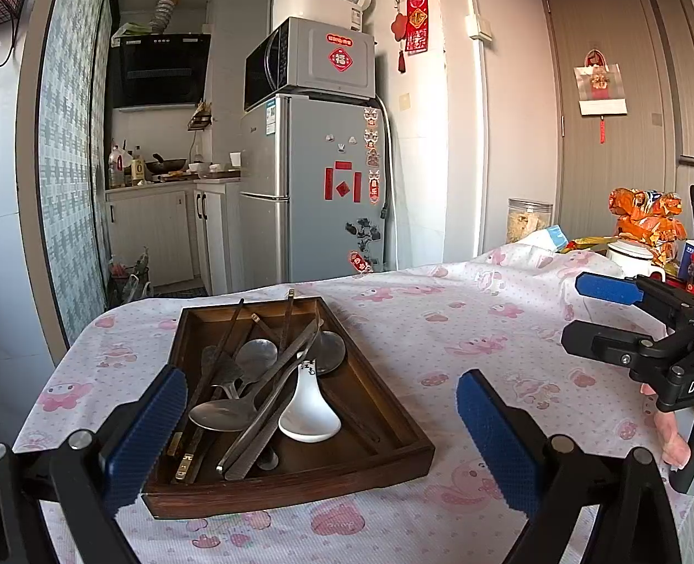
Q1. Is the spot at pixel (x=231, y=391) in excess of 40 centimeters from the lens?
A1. nope

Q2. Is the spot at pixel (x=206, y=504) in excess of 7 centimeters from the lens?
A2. yep

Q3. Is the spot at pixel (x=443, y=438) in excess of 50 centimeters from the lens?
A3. nope

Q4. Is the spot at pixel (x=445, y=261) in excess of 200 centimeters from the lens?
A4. nope

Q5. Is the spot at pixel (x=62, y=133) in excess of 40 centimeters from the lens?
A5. yep

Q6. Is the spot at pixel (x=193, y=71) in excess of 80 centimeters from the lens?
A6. yep

